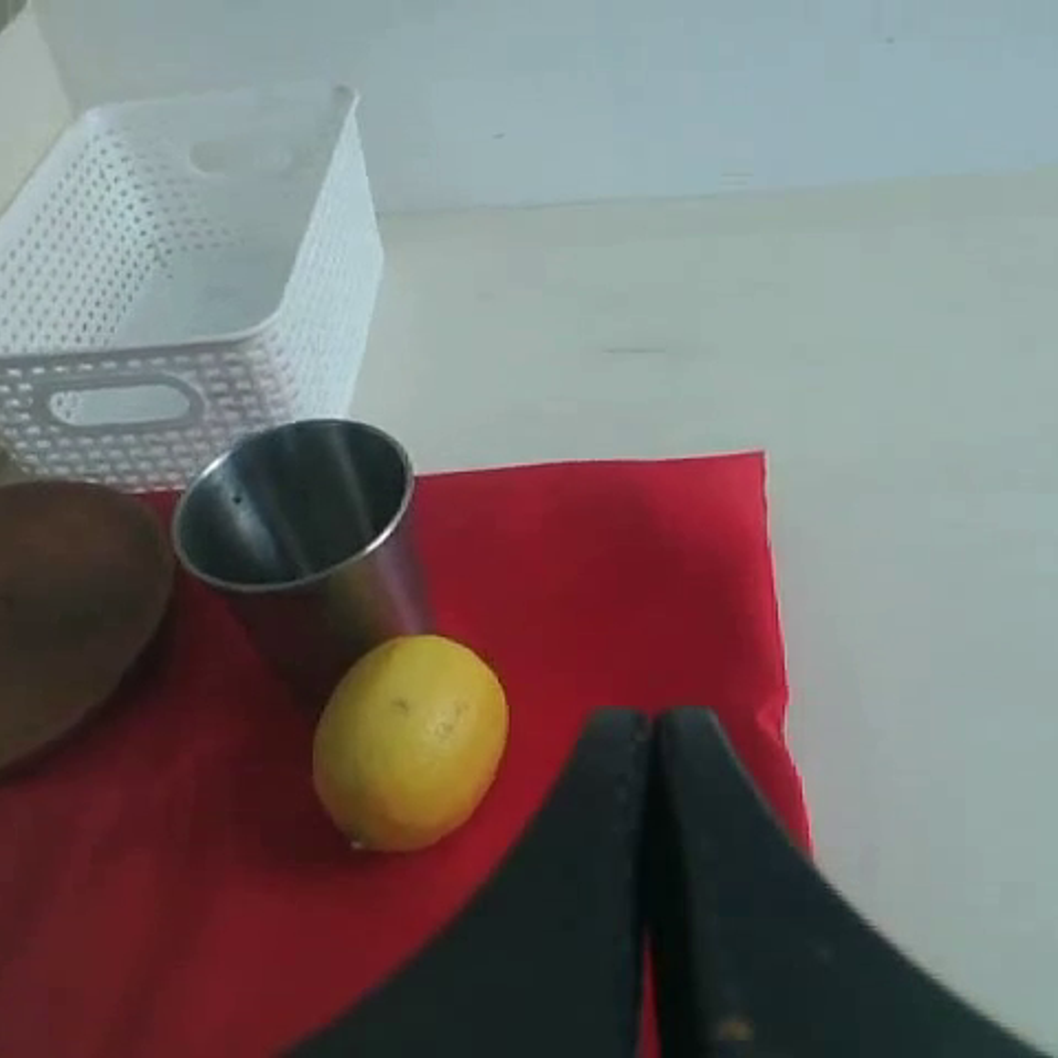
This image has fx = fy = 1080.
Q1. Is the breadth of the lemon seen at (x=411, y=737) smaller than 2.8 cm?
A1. nope

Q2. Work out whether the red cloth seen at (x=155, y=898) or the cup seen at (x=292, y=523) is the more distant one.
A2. the cup

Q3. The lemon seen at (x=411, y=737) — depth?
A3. 31.8 cm

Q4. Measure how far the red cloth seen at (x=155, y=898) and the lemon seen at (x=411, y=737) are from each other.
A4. 10.3 cm

